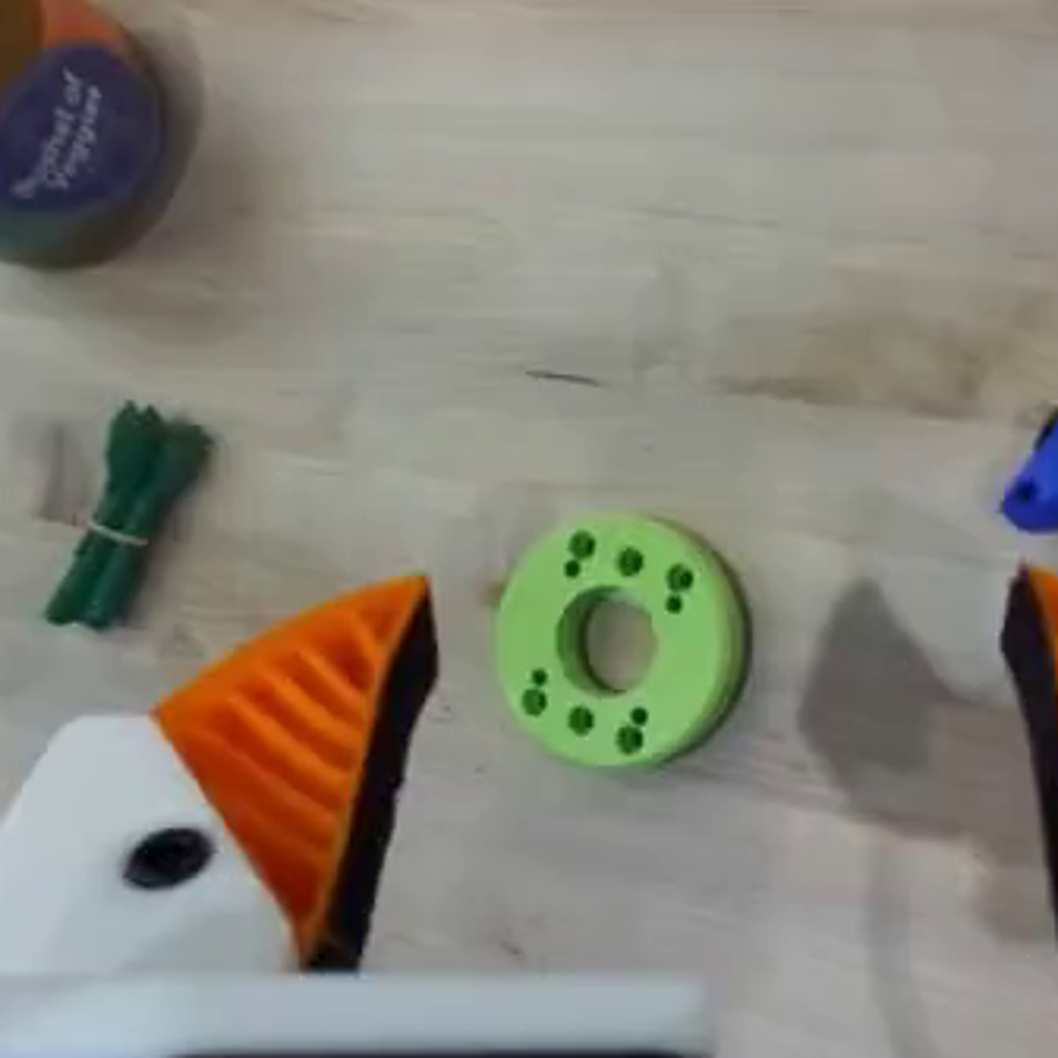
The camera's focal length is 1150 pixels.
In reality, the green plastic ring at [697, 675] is 9.0 cm wide.
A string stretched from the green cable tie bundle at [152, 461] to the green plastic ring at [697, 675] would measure 25.5 cm.
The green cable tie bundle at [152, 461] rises 3.0 cm from the table.
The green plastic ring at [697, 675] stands 2.2 cm high.
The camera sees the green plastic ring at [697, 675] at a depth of 38.3 cm.
